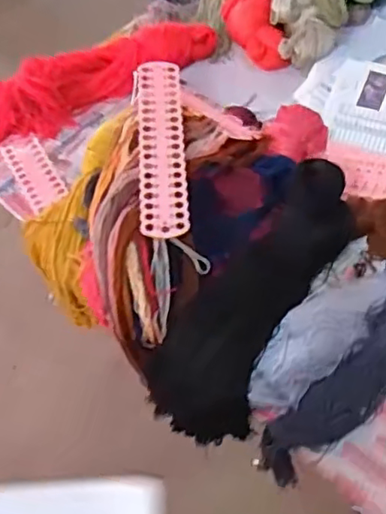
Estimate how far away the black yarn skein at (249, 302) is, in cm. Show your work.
Edges: (324, 161), (181, 434)
Physical size ~ 38.8 cm
Size in pixels = sqrt((324 - 181)**2 + (434 - 161)**2) = 308 px
Focal length ~ 580 px
Depth = focal length * physical size / size in pixels = 580 * 38.8 / 308 = 73.1 cm
